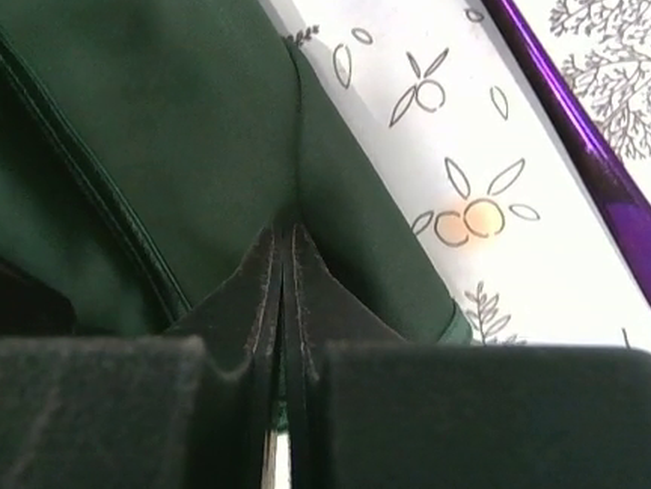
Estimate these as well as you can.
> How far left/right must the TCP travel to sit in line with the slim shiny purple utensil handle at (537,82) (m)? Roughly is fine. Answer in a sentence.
Centering the tool tip on the slim shiny purple utensil handle at (537,82) calls for a sideways translation of 0.05 metres right.
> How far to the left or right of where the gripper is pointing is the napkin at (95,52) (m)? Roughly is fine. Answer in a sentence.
I need to move sideways to line up with the napkin at (95,52), and the move is 0.05 metres left.
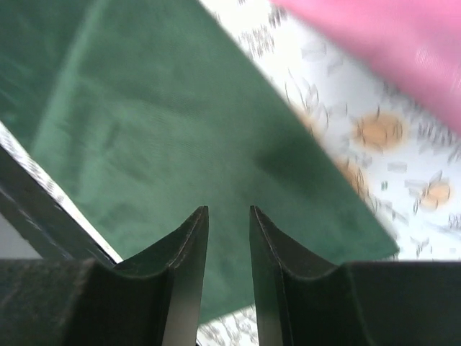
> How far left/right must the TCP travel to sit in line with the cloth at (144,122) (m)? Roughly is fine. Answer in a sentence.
Centering the tool tip on the cloth at (144,122) calls for a sideways translation of 0.07 metres left.
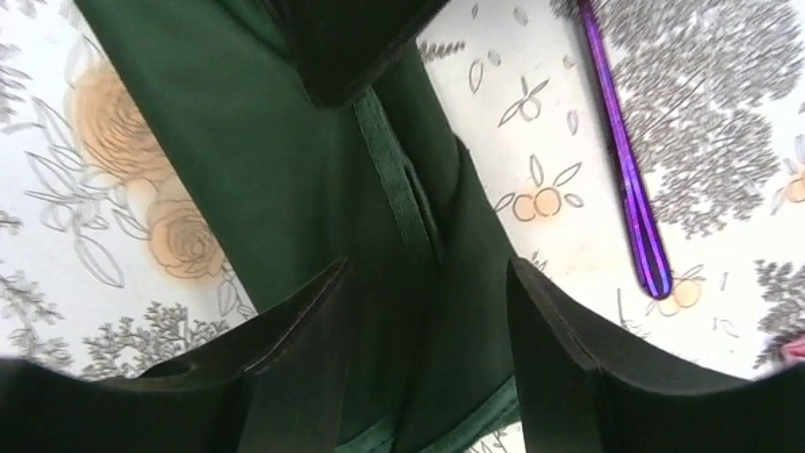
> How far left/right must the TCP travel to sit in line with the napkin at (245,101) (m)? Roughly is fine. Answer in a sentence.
Centering the tool tip on the napkin at (245,101) calls for a sideways translation of 0.06 metres left.
